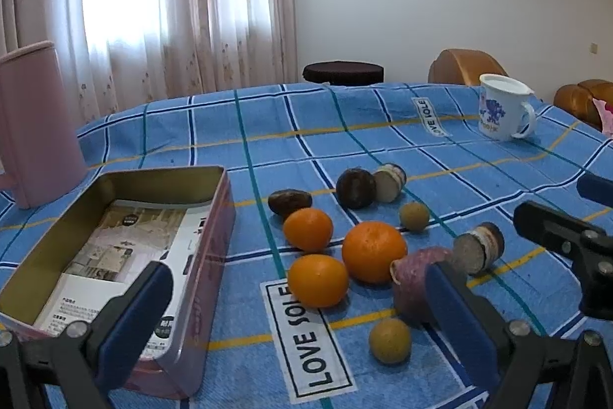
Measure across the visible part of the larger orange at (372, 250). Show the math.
Actual size ≈ 4.6 cm
Edges: (355, 280), (388, 224)
Size in the image = √((388 − 355)² + (280 − 224)²) = 65 px
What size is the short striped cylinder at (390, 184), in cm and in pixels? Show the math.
Actual size ≈ 3.9 cm
Edges: (388, 163), (393, 202)
Size in the image = √((393 − 388)² + (202 − 163)²) = 39 px
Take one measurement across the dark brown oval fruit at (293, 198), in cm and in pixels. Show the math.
Actual size ≈ 3.6 cm
Edges: (270, 210), (307, 191)
Size in the image = √((307 − 270)² + (210 − 191)²) = 42 px
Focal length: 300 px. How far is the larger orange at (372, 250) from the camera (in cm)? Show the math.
Depth = focal length × actual size / size in the image = 300 × 4.6 / 65 = 21.2 cm
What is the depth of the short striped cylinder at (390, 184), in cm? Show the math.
Depth = focal length × actual size / size in the image = 300 × 3.9 / 39 = 30.0 cm
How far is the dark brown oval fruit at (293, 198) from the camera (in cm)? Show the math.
Depth = focal length × actual size / size in the image = 300 × 3.6 / 42 = 25.7 cm
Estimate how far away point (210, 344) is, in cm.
16.5
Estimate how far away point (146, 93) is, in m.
1.171
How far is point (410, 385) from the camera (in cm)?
13.2
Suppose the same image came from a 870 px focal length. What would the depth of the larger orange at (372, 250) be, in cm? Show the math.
Depth = focal length × actual size / size in the image = 870 × 4.6 / 65 = 61.6 cm
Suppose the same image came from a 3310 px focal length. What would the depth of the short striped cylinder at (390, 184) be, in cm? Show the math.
Depth = focal length × actual size / size in the image = 3310 × 3.9 / 39 = 331.0 cm
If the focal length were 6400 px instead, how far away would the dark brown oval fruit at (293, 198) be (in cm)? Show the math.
Depth = focal length × actual size / size in the image = 6400 × 3.6 / 42 = 548.6 cm
